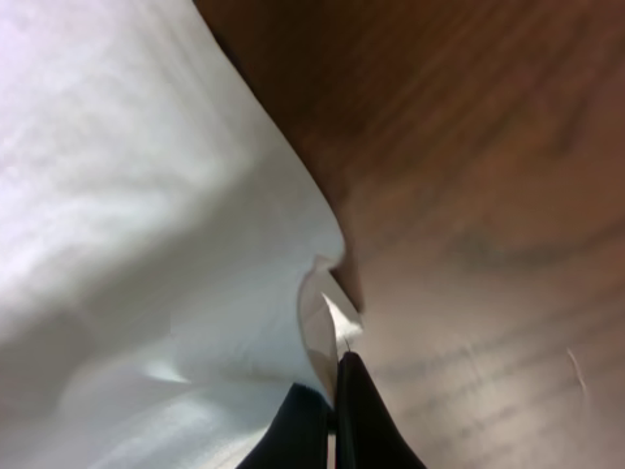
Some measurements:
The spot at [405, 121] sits 16.2 cm from the camera.
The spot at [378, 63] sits 16.0 cm from the camera.
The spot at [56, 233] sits 19.0 cm from the camera.
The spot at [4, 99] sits 18.2 cm from the camera.
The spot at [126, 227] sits 18.5 cm from the camera.
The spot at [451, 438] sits 18.5 cm from the camera.
